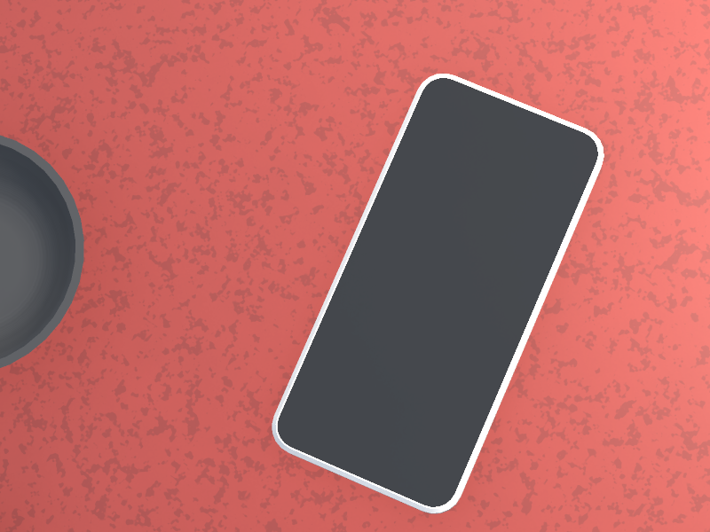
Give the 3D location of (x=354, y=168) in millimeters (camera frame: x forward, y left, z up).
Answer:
(717, 0, 34)

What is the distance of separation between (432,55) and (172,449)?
16.7 centimetres

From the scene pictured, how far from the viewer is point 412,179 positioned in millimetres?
707

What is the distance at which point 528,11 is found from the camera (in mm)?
722

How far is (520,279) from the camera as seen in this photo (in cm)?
69.8

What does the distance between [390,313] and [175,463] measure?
0.299 feet

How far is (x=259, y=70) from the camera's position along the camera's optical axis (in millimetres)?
726

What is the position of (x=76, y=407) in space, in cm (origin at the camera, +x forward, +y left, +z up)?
(71.1, 9.7, -5.0)

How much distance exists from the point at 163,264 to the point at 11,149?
6.6cm

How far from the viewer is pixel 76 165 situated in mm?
725

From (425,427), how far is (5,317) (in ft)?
0.501

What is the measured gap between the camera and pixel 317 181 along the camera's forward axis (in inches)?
28.26

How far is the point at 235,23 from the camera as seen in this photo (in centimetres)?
72.9

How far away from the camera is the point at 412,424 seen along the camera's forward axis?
69.3cm

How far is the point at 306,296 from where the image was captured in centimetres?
71.1

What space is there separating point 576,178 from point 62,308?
0.597 feet

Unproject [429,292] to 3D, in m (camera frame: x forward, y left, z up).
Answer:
(0.700, -0.026, -0.009)

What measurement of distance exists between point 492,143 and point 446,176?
0.020 m
